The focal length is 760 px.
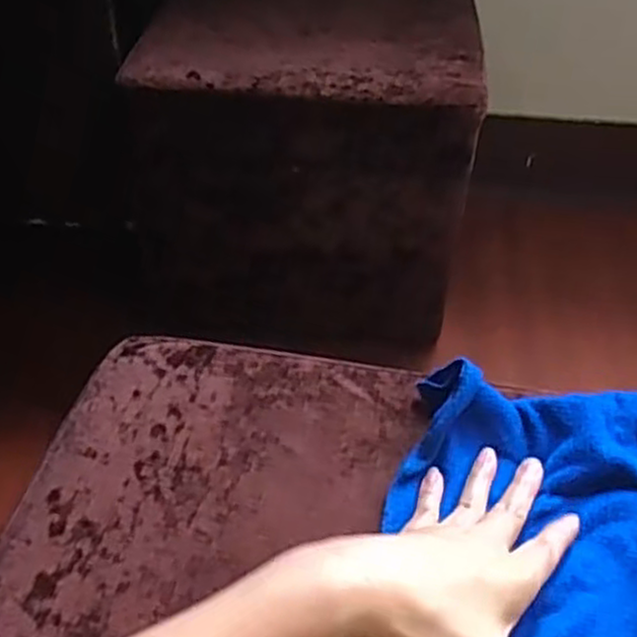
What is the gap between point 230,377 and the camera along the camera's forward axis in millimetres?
514

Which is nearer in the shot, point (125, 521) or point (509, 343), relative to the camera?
point (125, 521)

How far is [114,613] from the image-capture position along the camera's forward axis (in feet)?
1.272

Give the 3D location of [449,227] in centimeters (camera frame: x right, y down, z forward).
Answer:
(15.7, -10.9, 91.5)

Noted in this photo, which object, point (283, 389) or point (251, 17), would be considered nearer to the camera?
point (283, 389)

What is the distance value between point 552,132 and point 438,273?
0.491 meters

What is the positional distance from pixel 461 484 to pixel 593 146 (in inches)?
40.24

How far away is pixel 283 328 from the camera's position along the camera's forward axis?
39.75 inches

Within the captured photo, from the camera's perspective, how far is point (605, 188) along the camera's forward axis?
1.330 meters

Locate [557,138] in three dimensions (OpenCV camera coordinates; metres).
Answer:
(0.408, -0.307, 1.299)

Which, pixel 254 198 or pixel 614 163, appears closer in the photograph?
pixel 254 198

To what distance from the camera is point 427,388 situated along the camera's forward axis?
1.636ft

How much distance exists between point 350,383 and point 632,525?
0.190m

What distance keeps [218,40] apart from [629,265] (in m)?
0.702

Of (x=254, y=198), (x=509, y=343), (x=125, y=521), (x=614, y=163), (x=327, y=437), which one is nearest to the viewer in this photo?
(x=125, y=521)

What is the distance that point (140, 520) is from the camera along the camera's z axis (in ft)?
1.407

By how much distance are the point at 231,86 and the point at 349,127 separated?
5.27 inches

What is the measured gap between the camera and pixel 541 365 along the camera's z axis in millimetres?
1021

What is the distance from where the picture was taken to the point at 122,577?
403mm

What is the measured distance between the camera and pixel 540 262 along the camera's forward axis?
114.0 centimetres

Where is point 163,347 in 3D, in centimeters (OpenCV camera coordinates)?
(-10.8, 2.0, 53.2)

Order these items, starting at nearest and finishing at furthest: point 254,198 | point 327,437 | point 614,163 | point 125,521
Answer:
1. point 125,521
2. point 327,437
3. point 254,198
4. point 614,163

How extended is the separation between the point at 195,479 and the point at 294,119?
0.492 meters
